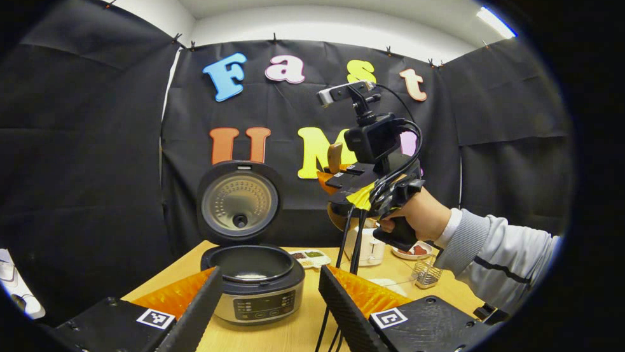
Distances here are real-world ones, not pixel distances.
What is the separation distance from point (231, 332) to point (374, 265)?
0.534 m

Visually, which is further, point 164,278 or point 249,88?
point 249,88

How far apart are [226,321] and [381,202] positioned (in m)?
0.409

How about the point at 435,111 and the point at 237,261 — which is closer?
the point at 237,261

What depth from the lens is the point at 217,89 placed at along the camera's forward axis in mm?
894

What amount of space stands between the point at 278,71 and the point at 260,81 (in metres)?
0.117

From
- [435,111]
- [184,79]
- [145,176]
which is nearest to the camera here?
[145,176]

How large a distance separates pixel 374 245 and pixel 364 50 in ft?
3.988

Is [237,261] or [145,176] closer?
[237,261]

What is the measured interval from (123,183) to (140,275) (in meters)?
0.513

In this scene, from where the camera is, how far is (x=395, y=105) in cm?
102.7

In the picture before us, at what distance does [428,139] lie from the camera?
1013mm

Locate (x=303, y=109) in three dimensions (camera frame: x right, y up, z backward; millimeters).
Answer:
(-35, 377, -974)

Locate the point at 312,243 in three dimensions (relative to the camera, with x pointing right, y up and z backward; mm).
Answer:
(9, -372, -945)

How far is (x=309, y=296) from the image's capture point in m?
0.449

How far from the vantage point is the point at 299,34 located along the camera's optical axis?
1014 mm

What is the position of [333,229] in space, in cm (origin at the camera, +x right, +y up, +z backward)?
(10.9, -29.3, -95.9)

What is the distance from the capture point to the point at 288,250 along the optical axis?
82.3 cm

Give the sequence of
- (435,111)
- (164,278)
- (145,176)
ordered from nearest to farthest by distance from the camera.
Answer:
(164,278)
(145,176)
(435,111)

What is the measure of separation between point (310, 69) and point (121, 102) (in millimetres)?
976

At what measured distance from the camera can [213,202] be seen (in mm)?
436

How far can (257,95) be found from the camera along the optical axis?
93.6 cm

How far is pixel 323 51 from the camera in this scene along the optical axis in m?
0.985
